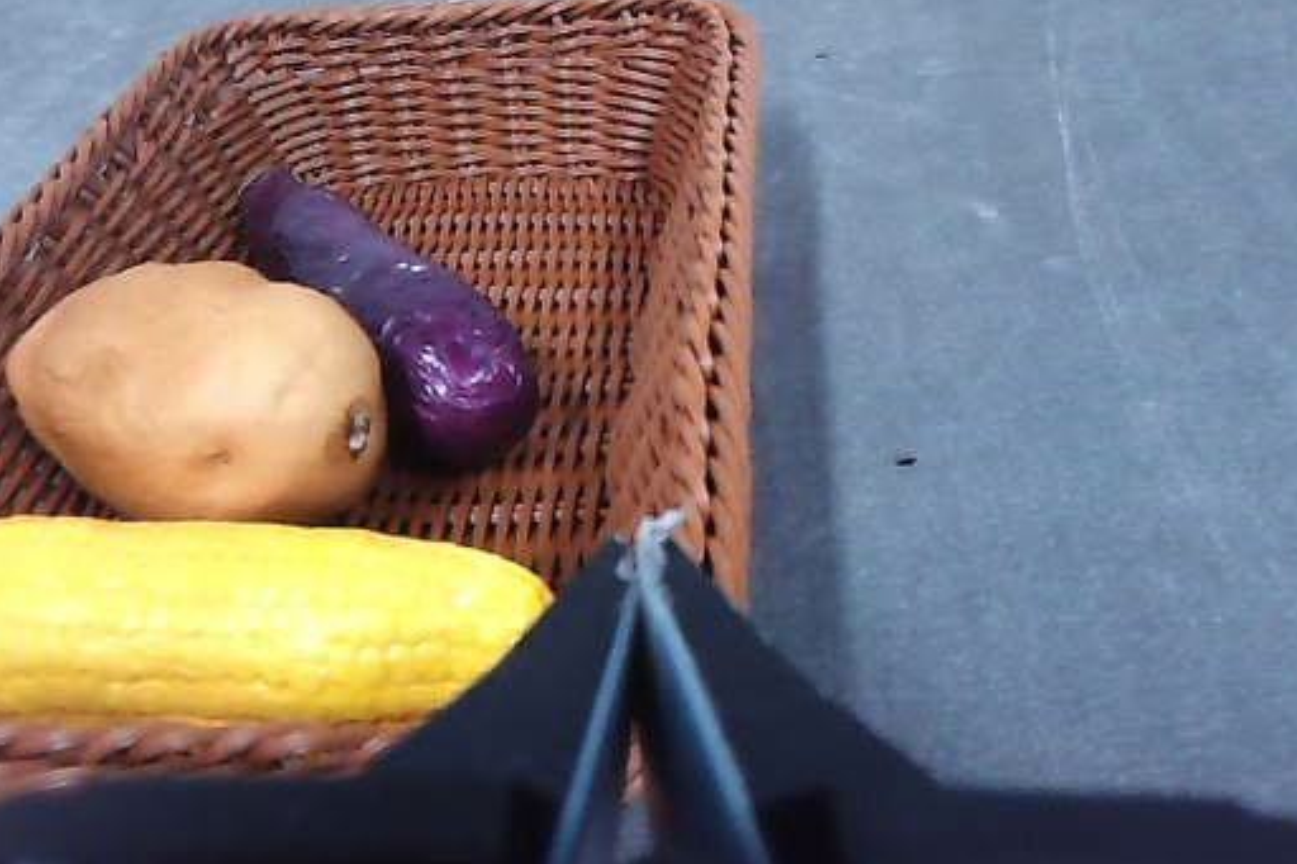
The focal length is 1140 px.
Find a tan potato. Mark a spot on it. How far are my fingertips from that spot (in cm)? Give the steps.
Where the fingertips would meet: at (652, 561), depth ≈ 13.4 cm
Tan potato: at (208, 388), depth ≈ 22.6 cm
Forward = object depth - fingertip depth = 22.6 - 13.4 = 9.2 cm
Right of the fingertips ≈ -8.8 cm
Down from the fingertips ≈ -1.6 cm
Distance = √(forward² + right² + down²) = √(9.2² + (-8.8)² + (-1.6)²) = 12.8 cm
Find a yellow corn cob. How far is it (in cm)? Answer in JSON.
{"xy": [34, 616], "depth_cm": 20.5}
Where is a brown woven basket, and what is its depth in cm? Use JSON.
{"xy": [550, 143], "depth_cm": 38.8}
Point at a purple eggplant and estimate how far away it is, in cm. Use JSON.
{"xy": [462, 381], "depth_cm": 25.8}
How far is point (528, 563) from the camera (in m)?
0.26
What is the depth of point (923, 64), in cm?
45.9
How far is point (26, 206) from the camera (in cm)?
30.4
